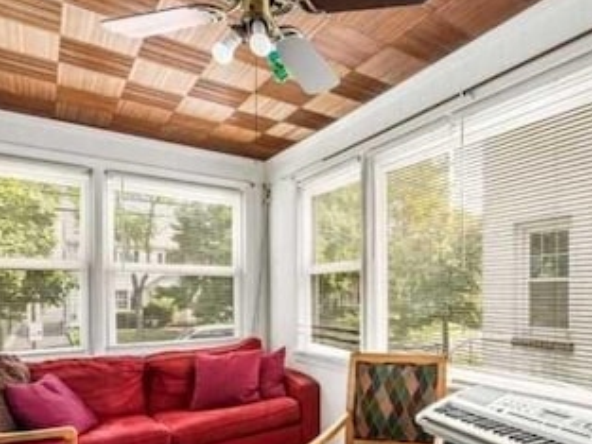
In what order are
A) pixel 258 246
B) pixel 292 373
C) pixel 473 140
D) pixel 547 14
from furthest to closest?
pixel 258 246 → pixel 292 373 → pixel 473 140 → pixel 547 14

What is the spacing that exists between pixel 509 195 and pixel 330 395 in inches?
84.1

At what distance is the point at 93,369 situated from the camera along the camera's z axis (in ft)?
11.4

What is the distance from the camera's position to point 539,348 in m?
1.82

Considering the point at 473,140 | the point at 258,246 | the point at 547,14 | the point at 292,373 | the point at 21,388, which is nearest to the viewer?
the point at 547,14

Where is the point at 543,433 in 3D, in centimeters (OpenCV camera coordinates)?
(83, 71, 128)

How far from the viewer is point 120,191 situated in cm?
417

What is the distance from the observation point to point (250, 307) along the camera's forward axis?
14.6 ft

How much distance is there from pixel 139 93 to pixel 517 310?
9.01 ft

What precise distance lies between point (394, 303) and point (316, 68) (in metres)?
1.56

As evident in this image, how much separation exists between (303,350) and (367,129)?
1.90 metres

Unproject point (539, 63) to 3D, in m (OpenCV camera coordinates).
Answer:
(1.10, -0.71, 1.93)

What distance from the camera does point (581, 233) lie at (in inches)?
66.8

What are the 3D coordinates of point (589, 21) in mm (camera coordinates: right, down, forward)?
(1204, -821, 1748)

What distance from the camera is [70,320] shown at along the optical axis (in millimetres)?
3946

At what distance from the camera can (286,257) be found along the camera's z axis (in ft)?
13.8

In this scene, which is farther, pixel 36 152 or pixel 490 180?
pixel 36 152

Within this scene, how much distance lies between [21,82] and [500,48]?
2.89m

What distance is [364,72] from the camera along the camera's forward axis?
110 inches

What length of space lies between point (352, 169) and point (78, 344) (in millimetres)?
2535

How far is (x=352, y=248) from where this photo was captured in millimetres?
3419

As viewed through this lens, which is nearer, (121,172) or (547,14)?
(547,14)

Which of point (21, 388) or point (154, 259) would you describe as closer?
point (21, 388)
